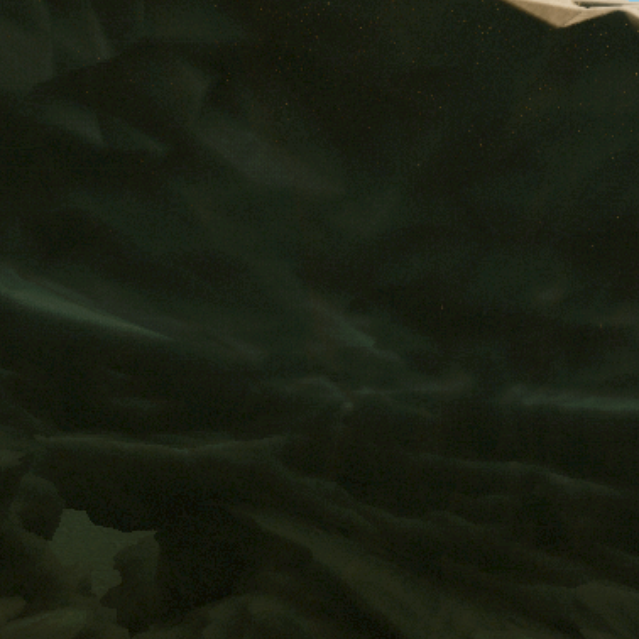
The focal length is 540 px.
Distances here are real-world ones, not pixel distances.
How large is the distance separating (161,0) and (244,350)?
5.87m

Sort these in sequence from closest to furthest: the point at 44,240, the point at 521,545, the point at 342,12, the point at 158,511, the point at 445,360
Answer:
the point at 342,12
the point at 44,240
the point at 445,360
the point at 521,545
the point at 158,511

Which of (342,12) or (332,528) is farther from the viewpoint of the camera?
(332,528)

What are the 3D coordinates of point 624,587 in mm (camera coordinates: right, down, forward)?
(6547, 5629, 11769)

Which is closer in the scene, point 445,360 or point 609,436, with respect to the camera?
point 445,360

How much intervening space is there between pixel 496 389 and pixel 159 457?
9.09 meters

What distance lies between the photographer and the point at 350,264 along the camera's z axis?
653cm

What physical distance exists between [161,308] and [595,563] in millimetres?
9367

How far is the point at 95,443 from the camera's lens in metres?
13.7

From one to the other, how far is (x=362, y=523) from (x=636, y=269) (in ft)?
33.0

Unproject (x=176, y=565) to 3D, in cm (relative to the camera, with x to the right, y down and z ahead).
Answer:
(-340, 597, 1532)

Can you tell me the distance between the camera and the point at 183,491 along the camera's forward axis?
15022 mm

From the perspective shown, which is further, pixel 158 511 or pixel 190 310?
pixel 158 511

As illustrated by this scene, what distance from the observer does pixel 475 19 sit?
4153 mm

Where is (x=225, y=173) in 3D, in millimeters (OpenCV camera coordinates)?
(-950, -1536, 5615)

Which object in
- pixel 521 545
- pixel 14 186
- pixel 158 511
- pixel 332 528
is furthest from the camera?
pixel 158 511

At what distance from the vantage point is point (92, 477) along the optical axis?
15175mm

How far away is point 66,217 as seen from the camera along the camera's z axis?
623 centimetres

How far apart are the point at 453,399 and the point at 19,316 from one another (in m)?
7.11

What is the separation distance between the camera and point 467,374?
310 inches

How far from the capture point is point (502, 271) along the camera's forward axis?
639cm

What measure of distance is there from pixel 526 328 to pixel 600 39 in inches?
154

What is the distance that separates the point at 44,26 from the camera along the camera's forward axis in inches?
195
